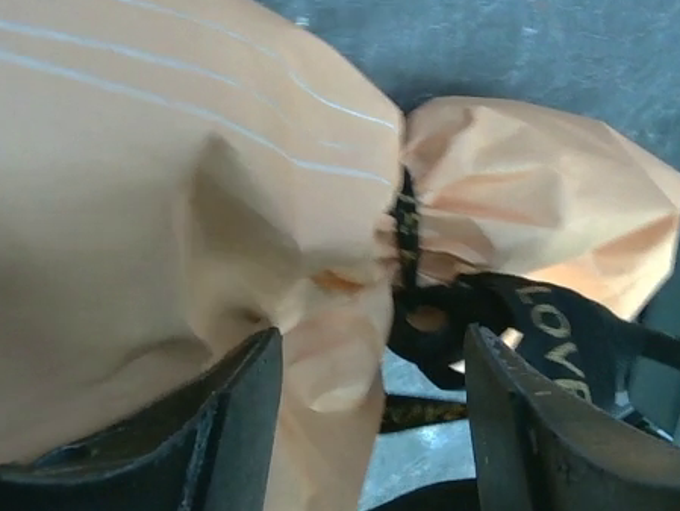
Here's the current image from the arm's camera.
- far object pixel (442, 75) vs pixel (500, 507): Pixel (442, 75)
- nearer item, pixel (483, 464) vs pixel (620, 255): Pixel (483, 464)
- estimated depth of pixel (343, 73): 0.139 m
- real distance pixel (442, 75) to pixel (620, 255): 0.086 m
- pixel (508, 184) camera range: 0.170 m
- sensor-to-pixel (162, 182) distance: 0.119 m
